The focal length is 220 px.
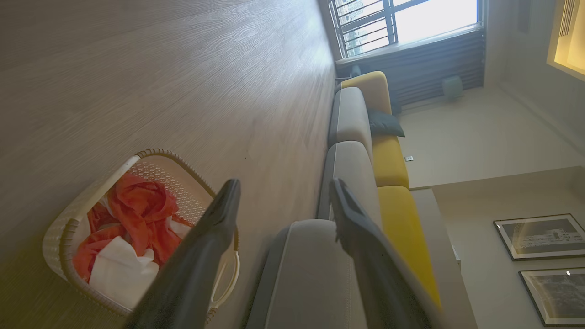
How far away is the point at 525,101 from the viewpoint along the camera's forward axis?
2.886 metres

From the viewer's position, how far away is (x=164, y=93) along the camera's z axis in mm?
585

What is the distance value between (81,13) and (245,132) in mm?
558

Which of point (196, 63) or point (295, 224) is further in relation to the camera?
point (295, 224)

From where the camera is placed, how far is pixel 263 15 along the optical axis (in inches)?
50.52

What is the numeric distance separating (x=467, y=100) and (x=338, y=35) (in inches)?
87.00

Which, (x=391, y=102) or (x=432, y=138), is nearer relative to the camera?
(x=432, y=138)

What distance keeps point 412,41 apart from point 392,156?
2.157 metres

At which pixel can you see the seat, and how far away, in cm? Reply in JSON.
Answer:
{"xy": [310, 274], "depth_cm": 65.9}

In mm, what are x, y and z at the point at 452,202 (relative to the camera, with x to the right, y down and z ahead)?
(1810, 502, 2433)

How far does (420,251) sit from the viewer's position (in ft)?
5.322

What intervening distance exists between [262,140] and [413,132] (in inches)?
110.88

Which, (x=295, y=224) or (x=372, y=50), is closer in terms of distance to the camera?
(x=295, y=224)

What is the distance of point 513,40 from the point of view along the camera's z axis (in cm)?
296.5

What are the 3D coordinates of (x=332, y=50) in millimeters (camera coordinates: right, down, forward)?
(671, -1675, 3465)

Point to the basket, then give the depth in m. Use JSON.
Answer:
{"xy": [68, 228], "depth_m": 0.252}

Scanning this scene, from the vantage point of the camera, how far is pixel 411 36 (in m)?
3.598

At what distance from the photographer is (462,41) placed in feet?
10.273

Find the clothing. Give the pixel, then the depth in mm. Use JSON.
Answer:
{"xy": [137, 206], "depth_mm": 390}

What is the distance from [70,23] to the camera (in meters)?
0.413
